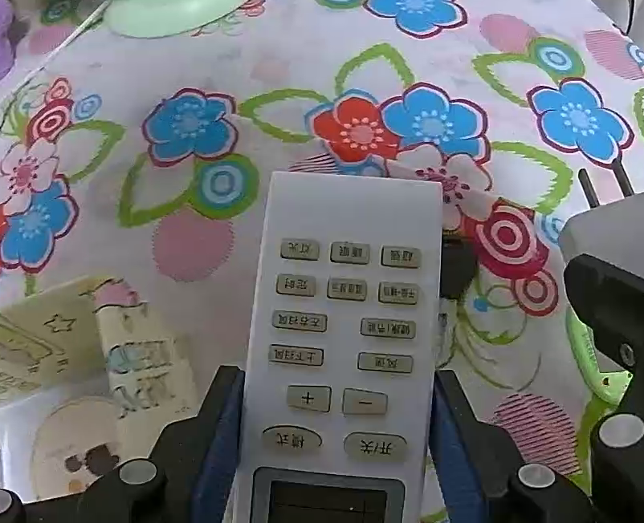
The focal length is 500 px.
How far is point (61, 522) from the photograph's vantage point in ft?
0.22

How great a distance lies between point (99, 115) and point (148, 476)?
1.179 feet

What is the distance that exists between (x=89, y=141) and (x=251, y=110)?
13.3 cm

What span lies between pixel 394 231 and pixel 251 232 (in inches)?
7.70

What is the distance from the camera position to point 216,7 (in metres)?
0.40

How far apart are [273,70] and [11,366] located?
279 mm

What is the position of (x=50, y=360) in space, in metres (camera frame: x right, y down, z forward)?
(-0.139, 0.051, 0.222)

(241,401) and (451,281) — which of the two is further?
(451,281)

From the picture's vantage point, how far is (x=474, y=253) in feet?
0.92

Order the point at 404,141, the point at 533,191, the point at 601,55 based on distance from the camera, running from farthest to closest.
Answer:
the point at 601,55 → the point at 404,141 → the point at 533,191

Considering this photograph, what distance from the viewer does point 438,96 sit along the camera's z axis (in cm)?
33.7

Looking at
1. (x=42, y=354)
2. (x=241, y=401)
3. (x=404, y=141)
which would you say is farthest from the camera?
(x=404, y=141)

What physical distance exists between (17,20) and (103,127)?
0.28 m

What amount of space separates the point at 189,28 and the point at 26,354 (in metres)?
0.31

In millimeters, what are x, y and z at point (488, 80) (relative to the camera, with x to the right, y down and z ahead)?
(125, -136, 340)

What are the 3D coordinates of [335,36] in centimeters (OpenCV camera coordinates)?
(1.0, -18.3, 37.3)

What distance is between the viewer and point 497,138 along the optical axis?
0.32 m

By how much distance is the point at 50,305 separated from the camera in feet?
0.63

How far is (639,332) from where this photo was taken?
0.09 m

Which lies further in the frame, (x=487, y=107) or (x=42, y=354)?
(x=487, y=107)

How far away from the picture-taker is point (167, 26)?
0.39m

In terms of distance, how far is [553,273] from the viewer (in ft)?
0.90

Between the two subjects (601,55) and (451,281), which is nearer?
(451,281)
